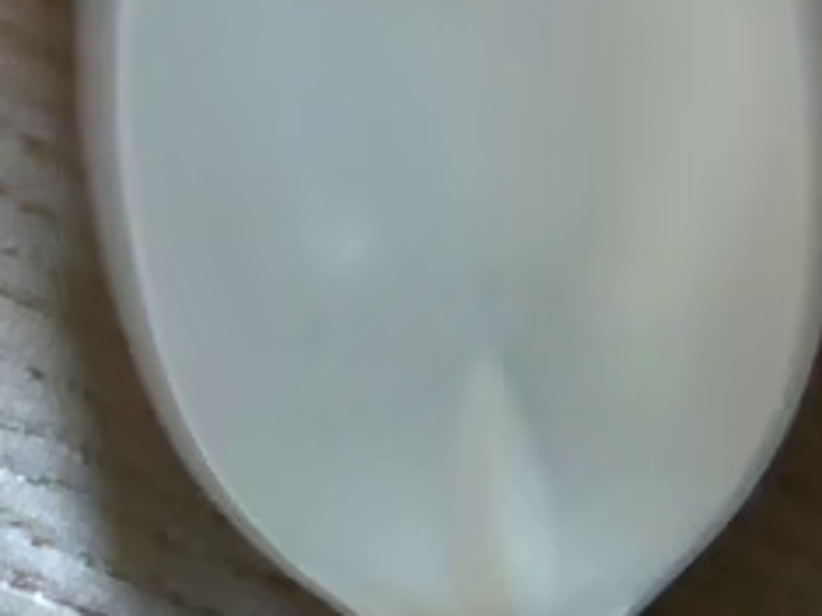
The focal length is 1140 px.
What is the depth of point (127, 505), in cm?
8.1
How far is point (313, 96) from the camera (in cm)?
6.6
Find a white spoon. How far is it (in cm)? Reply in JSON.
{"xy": [459, 43], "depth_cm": 6.5}
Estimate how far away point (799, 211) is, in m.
0.07
